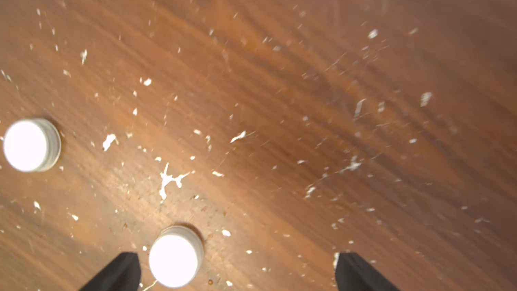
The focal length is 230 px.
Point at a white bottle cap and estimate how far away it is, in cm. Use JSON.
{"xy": [176, 250], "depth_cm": 17.5}
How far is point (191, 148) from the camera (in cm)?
18.6
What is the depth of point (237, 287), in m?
0.183
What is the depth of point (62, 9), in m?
0.195
